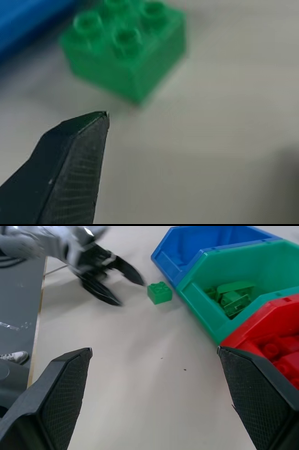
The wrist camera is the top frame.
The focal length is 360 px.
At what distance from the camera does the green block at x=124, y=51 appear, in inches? 4.8in
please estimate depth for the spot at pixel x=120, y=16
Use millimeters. 134mm
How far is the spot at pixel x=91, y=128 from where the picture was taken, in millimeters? 93mm
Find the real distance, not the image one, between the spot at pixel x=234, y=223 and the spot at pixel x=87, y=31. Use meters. 0.079m
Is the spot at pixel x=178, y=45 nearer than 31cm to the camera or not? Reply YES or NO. YES
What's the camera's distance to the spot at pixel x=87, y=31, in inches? 5.0in
